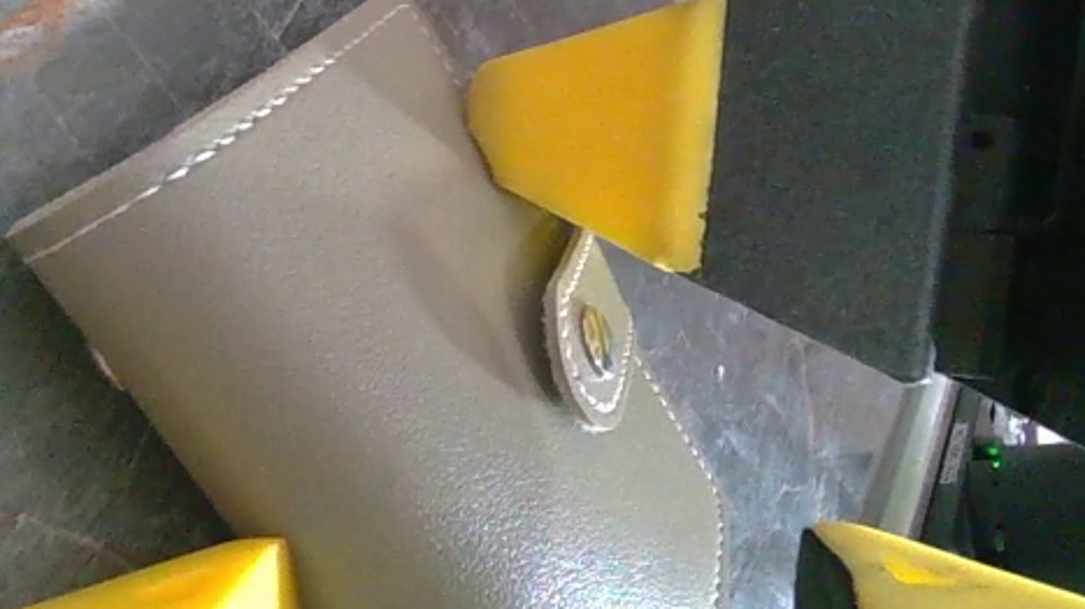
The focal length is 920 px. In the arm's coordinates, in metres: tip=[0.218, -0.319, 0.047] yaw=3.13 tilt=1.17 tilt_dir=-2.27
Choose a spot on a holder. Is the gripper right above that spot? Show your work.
Holder: at (393, 445)
Going straight down, the gripper lands at: (460, 574)
Offset right in the image ≈ -0.009 m
Offset up in the image ≈ 0.014 m
Image right, in the arm's axes = (cos(yaw), sin(yaw)) = (cos(3.13), sin(3.13)) = (-1.000, 0.012)
Image up, in the arm's axes = (-sin(yaw), cos(yaw)) = (-0.012, -1.000)
Move = offset right × image right + offset up × image up = -0.009 × (-1.000, 0.012) + 0.014 × (-0.012, -1.000) = (0.009, -0.014) m
Goal = tip + move = (0.218, -0.319) + (0.009, -0.014) = (0.227, -0.333) m
Distance to move = √(0.009² + (-0.014)²) = 0.017 m
Lined up (within 0.02 m)? 0.017 < 0.02, so yes
